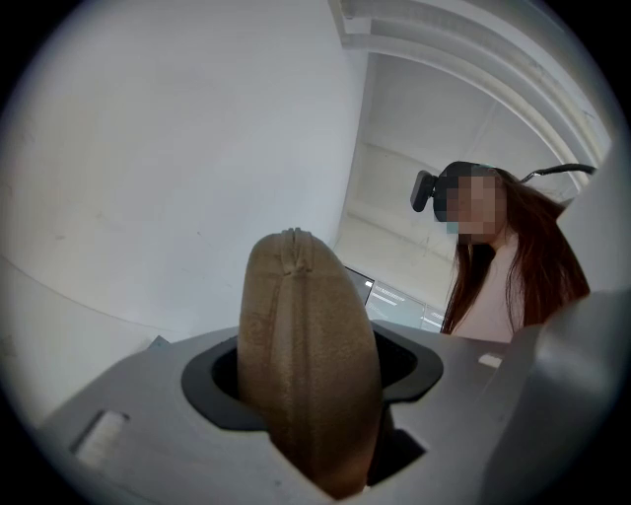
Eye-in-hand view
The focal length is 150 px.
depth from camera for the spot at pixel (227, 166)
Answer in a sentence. From the lens, the spot at pixel (227, 166) is about 35.3cm away.
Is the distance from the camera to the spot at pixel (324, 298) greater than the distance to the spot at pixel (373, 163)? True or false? false
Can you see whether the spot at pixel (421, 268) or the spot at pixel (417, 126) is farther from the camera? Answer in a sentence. Of the spot at pixel (421, 268) and the spot at pixel (417, 126), the camera is farther from the spot at pixel (421, 268).
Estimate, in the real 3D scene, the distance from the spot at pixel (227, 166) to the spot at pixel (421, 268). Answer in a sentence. The real-world distance between the spot at pixel (227, 166) and the spot at pixel (421, 268) is approximately 285.1cm.
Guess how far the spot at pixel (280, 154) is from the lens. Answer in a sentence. Measured from the camera, the spot at pixel (280, 154) is 52.5cm away.
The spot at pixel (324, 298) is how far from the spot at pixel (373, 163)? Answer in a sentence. As the crow flies, the spot at pixel (373, 163) to the spot at pixel (324, 298) is 214.8cm.
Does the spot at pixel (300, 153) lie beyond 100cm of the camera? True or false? false
